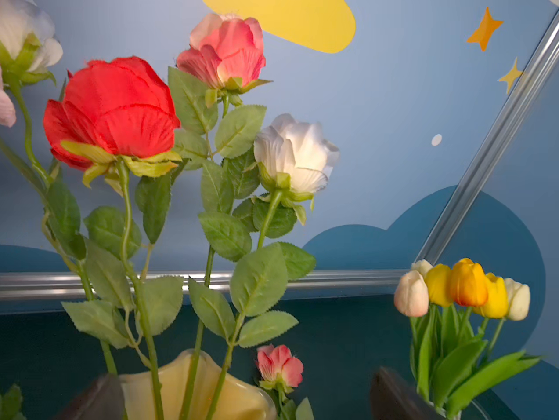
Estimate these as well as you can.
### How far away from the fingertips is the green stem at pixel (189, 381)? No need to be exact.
18 centimeters

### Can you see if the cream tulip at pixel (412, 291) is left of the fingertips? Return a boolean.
false

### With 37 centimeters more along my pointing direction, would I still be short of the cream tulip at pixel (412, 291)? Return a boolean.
false

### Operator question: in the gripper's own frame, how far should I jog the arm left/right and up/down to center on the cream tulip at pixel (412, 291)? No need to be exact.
17 centimeters to the right and 13 centimeters down

